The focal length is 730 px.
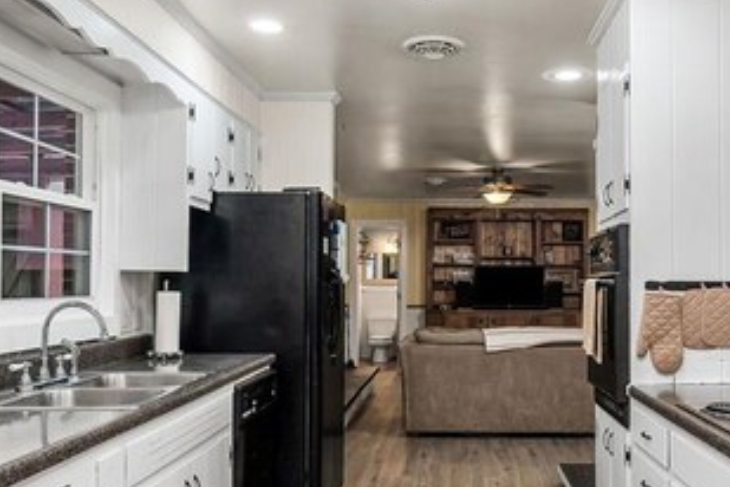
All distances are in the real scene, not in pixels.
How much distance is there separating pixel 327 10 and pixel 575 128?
10.0 feet

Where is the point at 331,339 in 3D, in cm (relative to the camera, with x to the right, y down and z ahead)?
(-16, 51, 391)

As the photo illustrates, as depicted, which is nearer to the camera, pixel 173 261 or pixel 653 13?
pixel 653 13

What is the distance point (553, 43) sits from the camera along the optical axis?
12.0ft

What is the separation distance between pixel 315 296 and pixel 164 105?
1.10 metres

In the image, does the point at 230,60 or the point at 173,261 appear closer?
the point at 173,261

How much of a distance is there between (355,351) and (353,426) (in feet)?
13.0

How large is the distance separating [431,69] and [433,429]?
290cm

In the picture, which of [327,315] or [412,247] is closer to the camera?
[327,315]

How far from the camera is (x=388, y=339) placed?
11029 mm

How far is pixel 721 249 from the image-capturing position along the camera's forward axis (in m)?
2.66

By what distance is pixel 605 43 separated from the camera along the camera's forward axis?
3202mm

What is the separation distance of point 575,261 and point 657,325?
25.8 feet

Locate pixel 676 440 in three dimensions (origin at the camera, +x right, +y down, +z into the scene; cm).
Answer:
(94, 60, 205)

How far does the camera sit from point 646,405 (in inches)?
93.3

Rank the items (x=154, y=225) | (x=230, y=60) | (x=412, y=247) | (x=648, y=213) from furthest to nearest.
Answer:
(x=412, y=247) → (x=230, y=60) → (x=154, y=225) → (x=648, y=213)

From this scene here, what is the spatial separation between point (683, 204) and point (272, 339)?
2018 millimetres

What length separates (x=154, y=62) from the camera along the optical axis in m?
3.25

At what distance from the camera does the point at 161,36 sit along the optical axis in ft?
11.0

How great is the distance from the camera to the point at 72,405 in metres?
2.26

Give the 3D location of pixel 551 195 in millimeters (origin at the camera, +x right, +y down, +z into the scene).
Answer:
(2606, -666, 9824)

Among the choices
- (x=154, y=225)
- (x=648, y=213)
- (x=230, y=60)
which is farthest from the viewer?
(x=230, y=60)

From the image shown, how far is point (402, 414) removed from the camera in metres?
6.16
